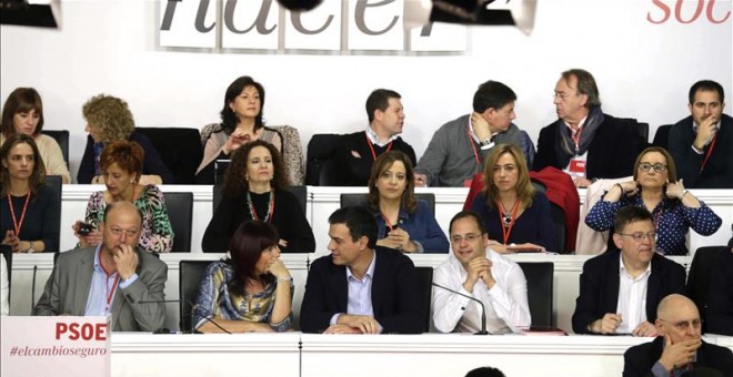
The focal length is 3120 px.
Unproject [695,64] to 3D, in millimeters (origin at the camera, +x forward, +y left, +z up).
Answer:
(21359, -2254, 848)

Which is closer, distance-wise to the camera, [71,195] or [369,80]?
[71,195]

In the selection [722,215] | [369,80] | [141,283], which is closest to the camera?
[141,283]

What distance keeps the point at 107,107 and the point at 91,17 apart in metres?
2.73

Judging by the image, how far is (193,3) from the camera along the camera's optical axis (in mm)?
20828

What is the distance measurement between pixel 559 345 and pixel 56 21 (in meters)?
3.85

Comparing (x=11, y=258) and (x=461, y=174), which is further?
(x=461, y=174)

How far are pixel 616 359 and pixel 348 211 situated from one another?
2.00 m

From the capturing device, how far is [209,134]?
18641 millimetres

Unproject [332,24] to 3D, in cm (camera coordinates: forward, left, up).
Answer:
(2102, 23, 110)

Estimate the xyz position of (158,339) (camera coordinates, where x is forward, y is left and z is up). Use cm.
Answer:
(1259, 84, -61)

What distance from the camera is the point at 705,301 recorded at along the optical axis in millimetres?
14148

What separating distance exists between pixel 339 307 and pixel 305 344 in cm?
148

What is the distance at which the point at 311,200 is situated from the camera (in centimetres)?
1728

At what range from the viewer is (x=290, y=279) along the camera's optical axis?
46.0ft

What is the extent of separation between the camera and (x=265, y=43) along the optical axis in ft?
68.8

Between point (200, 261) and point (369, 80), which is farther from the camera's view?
point (369, 80)

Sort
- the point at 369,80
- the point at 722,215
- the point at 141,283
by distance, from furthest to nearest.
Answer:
1. the point at 369,80
2. the point at 722,215
3. the point at 141,283

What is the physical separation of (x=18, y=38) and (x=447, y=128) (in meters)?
3.67

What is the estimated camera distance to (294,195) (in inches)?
642

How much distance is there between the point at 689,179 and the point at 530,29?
889cm

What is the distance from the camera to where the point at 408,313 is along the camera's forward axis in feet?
45.1

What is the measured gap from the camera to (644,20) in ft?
70.0
